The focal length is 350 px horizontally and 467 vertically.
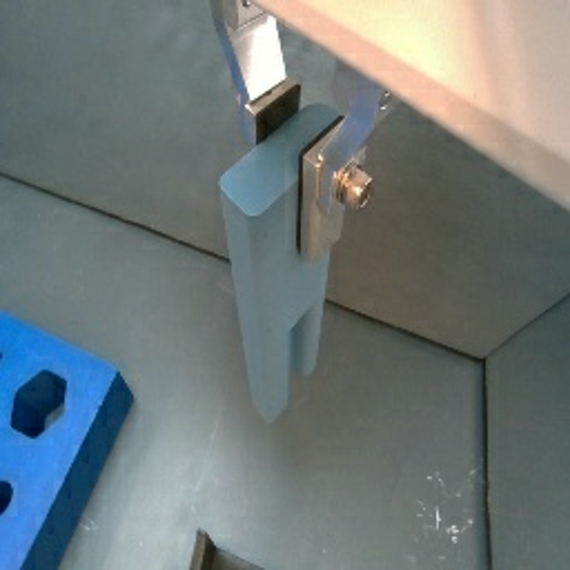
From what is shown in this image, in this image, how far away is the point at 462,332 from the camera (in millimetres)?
365

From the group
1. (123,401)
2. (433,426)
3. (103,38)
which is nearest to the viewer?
(123,401)

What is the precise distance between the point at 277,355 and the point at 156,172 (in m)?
0.28

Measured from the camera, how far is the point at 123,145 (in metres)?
0.41

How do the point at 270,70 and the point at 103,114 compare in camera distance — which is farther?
the point at 103,114

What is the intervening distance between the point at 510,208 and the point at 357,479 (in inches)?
9.67

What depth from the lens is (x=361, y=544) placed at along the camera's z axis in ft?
0.96

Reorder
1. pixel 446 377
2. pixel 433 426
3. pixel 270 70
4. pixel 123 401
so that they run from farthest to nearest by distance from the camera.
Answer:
pixel 446 377, pixel 433 426, pixel 123 401, pixel 270 70

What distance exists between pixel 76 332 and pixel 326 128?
12.97 inches

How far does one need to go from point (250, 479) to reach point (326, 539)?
7.5cm

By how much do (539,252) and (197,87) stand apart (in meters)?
0.38

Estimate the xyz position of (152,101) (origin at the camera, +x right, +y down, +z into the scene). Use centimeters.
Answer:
(-14.3, -15.6, 39.1)

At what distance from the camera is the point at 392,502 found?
1.012 ft

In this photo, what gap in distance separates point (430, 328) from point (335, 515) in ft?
0.58

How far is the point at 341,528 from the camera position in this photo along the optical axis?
0.974 ft

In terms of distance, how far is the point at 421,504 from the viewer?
309mm

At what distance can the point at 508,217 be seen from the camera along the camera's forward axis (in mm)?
337

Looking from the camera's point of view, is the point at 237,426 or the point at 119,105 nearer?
the point at 237,426

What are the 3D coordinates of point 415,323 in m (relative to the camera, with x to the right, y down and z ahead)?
(0.148, 0.032, 0.373)

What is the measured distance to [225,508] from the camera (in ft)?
0.98

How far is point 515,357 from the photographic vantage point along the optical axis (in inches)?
13.64

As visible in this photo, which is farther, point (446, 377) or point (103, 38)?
point (103, 38)

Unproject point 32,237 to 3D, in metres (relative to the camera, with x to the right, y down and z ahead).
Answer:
(-0.294, -0.043, 0.411)
